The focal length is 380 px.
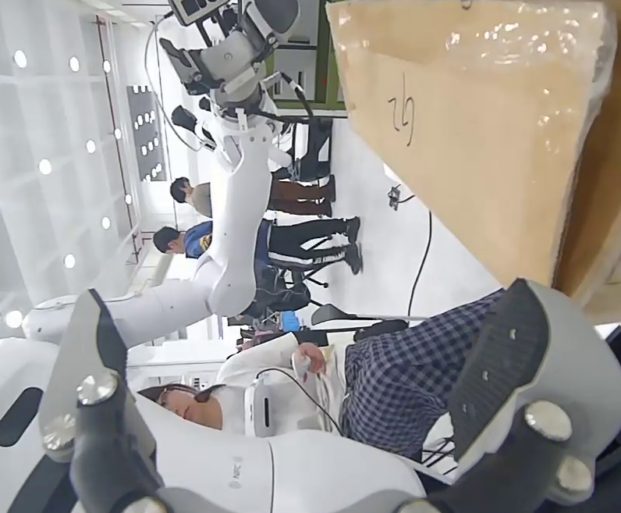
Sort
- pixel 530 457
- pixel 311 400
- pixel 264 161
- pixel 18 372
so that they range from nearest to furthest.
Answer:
1. pixel 530 457
2. pixel 18 372
3. pixel 264 161
4. pixel 311 400

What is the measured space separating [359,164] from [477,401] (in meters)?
2.82

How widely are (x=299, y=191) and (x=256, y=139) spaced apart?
9.694 feet

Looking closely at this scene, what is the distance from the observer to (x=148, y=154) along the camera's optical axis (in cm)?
647.1

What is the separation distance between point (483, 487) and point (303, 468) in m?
0.40

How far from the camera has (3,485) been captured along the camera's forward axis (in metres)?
0.28

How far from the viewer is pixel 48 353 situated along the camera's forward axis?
412 millimetres

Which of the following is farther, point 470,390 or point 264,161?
point 264,161

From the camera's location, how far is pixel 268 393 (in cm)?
103.9

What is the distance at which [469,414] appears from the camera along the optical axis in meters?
0.09

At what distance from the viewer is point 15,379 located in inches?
13.78

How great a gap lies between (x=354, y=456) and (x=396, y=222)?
1878 mm

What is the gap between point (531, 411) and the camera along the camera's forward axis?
70 millimetres

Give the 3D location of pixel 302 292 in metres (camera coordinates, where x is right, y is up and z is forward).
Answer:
(-0.111, -0.328, 3.506)

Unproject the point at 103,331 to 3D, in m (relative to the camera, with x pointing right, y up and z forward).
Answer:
(-0.054, -0.019, 0.092)

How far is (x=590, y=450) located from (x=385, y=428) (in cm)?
87.4

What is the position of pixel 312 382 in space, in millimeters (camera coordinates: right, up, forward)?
(-4, -371, 1094)

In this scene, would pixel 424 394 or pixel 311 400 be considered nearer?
pixel 424 394

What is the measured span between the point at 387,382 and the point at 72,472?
80.2 cm

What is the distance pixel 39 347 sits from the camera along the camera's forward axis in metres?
0.41

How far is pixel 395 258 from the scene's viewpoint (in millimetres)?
2240

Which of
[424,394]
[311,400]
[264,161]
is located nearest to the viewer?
[264,161]

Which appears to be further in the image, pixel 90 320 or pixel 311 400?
pixel 311 400
